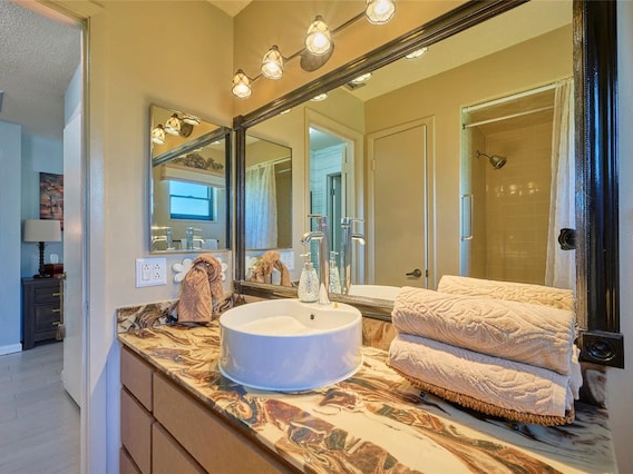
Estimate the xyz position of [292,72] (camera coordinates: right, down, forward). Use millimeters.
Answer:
(-114, -769, 1360)

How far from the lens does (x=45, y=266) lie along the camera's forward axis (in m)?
3.39

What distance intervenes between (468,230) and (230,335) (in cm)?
78

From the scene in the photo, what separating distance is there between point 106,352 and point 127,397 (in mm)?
205

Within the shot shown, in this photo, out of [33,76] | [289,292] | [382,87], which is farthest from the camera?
[33,76]

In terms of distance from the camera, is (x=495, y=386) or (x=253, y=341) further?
(x=253, y=341)

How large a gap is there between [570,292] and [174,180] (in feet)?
5.08

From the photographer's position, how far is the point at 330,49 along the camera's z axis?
3.90ft

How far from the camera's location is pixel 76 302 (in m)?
1.78

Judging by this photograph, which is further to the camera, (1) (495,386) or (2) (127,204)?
(2) (127,204)

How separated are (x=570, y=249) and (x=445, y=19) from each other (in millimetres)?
750

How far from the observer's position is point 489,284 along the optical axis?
83cm

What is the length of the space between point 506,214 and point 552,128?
0.24 m

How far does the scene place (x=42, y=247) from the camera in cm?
340

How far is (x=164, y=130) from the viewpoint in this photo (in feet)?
4.45

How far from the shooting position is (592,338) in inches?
26.2

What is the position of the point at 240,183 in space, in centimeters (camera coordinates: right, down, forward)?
(-43, -30, 163)

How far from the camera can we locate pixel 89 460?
116 centimetres

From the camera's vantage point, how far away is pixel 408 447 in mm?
534

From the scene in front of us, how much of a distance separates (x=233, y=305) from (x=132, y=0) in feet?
4.93

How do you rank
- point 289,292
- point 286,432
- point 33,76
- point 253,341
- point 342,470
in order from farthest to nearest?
point 33,76 → point 289,292 → point 253,341 → point 286,432 → point 342,470

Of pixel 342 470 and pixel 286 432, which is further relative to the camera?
pixel 286 432

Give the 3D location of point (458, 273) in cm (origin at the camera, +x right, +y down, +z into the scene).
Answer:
(44, 11, 92)
